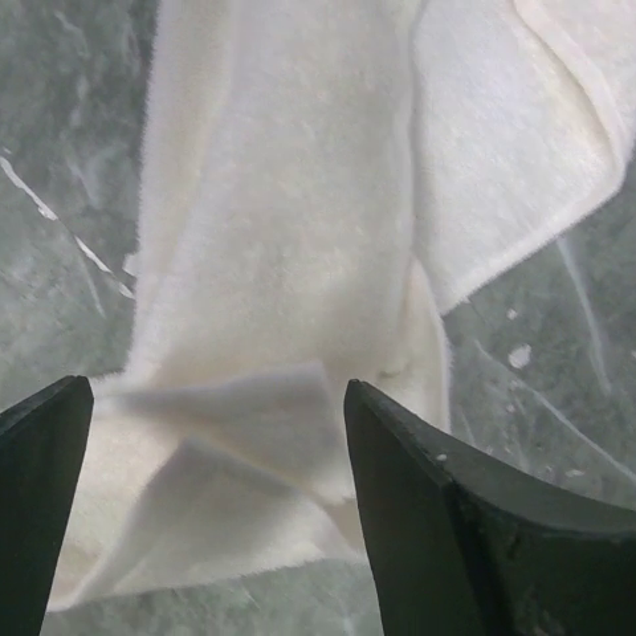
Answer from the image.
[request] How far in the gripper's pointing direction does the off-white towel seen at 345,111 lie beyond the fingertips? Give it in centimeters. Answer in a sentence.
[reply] The forward offset of the off-white towel seen at 345,111 from the gripper's fingertips along the gripper's axis is 7.0 cm.
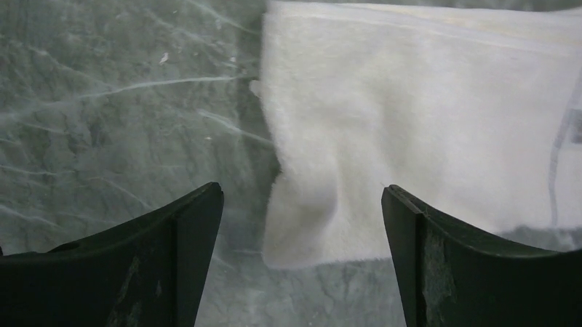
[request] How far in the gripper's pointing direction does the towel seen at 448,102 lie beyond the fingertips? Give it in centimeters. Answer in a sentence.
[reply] The forward offset of the towel seen at 448,102 from the gripper's fingertips along the gripper's axis is 6.2 cm.
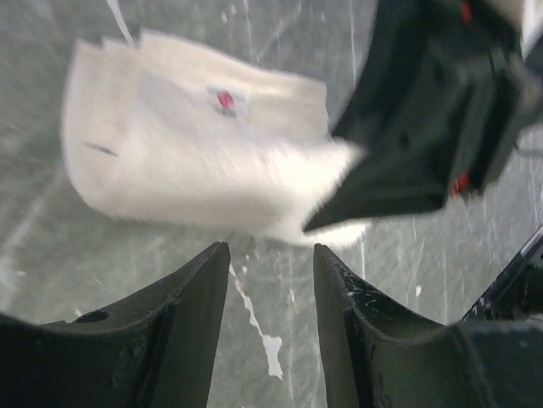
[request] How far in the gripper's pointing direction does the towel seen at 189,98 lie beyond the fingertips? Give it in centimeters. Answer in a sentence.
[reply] The forward offset of the towel seen at 189,98 from the gripper's fingertips along the gripper's axis is 10.6 cm.
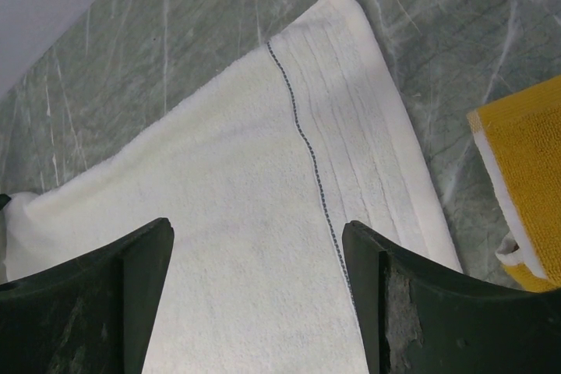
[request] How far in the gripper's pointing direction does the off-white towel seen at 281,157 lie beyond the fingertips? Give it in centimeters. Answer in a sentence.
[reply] The forward offset of the off-white towel seen at 281,157 from the gripper's fingertips along the gripper's axis is 10.7 cm.
